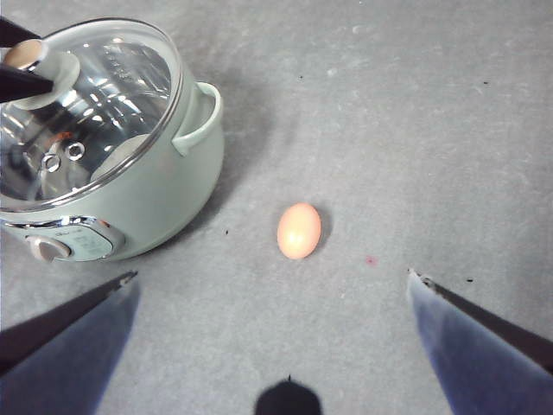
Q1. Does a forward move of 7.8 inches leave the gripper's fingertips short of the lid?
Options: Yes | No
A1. Yes

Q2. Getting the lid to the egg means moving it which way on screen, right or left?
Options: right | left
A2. right

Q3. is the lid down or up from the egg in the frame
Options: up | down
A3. up

